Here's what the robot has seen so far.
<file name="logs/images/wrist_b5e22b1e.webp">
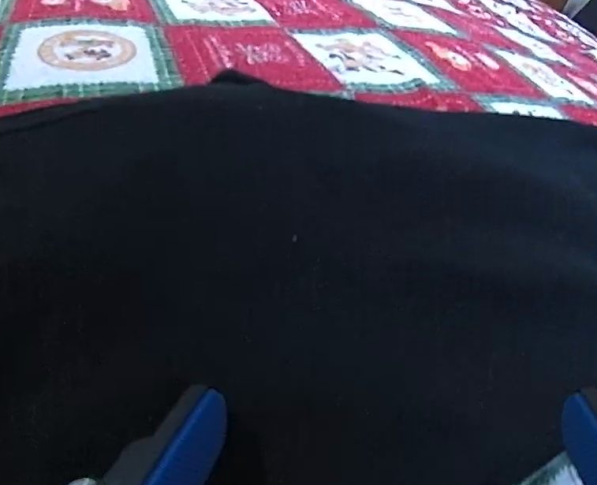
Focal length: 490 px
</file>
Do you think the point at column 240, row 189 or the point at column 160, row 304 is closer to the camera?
The point at column 160, row 304
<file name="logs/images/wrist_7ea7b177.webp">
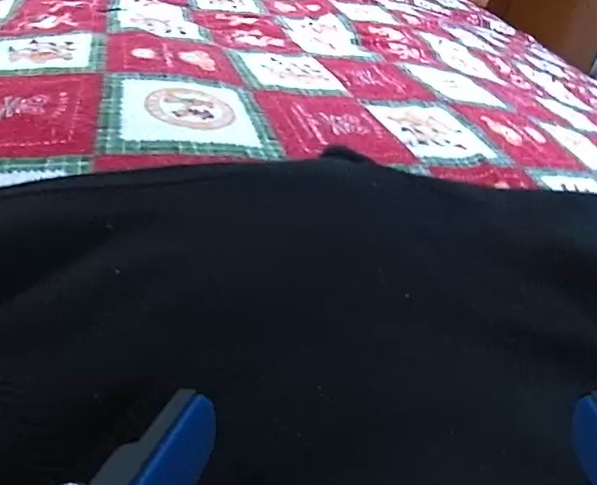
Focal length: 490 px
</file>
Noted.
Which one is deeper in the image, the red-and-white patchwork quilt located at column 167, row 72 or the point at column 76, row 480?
The red-and-white patchwork quilt located at column 167, row 72
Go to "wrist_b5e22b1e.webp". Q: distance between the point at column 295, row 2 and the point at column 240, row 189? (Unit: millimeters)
~274 millimeters
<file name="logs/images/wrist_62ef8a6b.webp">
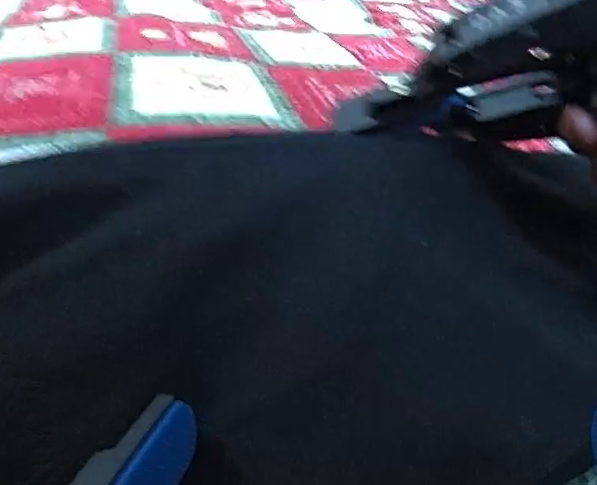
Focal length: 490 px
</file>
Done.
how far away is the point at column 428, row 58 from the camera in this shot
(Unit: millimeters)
~176 millimeters
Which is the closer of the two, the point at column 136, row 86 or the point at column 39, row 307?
The point at column 39, row 307
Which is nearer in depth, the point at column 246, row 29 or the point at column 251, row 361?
The point at column 251, row 361
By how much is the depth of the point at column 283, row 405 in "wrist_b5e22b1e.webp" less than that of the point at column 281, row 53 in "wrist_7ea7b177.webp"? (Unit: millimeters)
281 millimeters
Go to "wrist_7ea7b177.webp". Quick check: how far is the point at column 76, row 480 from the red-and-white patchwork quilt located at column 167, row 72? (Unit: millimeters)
~255 millimeters
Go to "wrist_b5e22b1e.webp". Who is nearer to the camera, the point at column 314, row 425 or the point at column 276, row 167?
The point at column 314, row 425
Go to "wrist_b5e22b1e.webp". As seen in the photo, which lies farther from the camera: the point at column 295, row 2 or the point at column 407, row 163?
The point at column 295, row 2
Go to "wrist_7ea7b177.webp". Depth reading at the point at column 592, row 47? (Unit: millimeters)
~2172 millimeters
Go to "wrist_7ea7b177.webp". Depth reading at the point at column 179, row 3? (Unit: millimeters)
~487 millimeters
